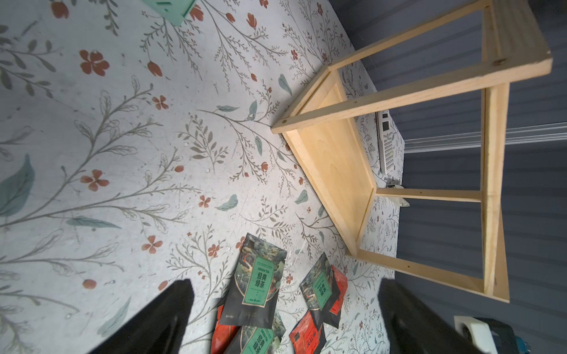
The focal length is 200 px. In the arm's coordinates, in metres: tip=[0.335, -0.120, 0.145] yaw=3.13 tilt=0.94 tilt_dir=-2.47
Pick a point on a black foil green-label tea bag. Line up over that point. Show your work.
Black foil green-label tea bag: at (249, 309)
Spot straight below the gripper: (179, 241)
Error right in the image: about 0.081 m
Error up in the image: about -0.088 m
Image right, in the arm's axes = (cos(yaw), sin(yaw)) = (cos(3.13), sin(3.13)) = (-1.000, 0.012)
Image up, in the arm's axes = (-sin(yaw), cos(yaw)) = (-0.012, -1.000)
Move = error right * image right + error up * image up = 0.081 * (-1.000, 0.012) + (-0.088) * (-0.012, -1.000) = (-0.080, 0.089) m
New position = tip + move = (0.335, -0.120) + (-0.080, 0.089) = (0.255, -0.031) m
Distance to move = sqrt((-0.080)^2 + 0.089^2) = 0.120 m
Lined up before moving (within 0.02 m)? 0.120 >= 0.02, so no
